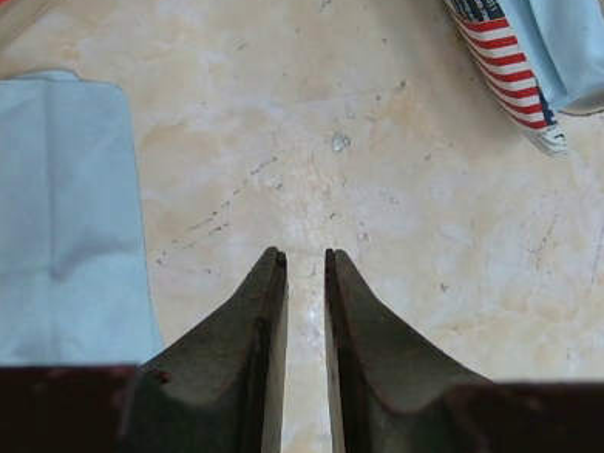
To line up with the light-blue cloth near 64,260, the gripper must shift left.
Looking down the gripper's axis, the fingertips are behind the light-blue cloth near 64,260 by 1.8 inches.
